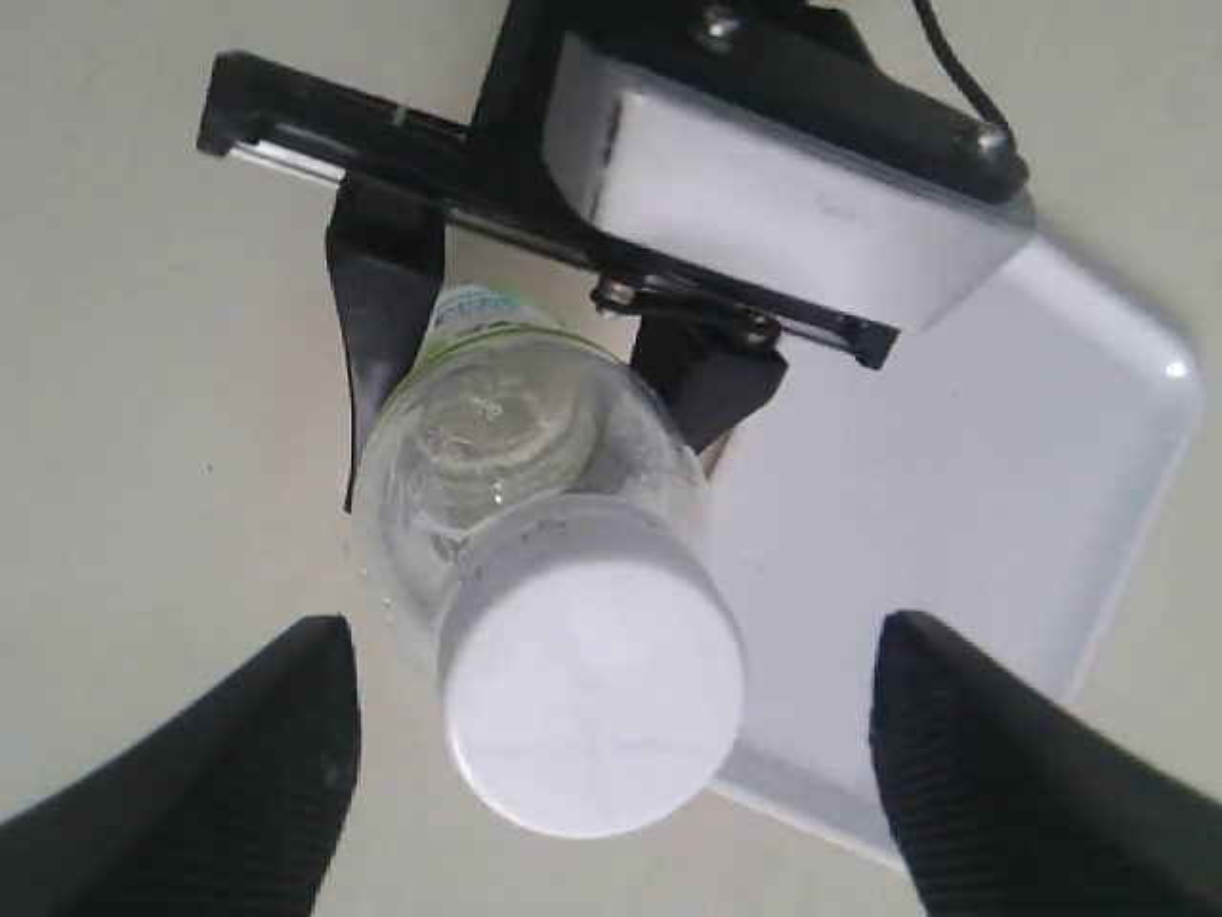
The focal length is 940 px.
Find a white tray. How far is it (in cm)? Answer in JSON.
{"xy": [978, 482], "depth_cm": 41.0}
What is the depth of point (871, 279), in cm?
14.5
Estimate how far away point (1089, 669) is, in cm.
44.3
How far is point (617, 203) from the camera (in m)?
0.134
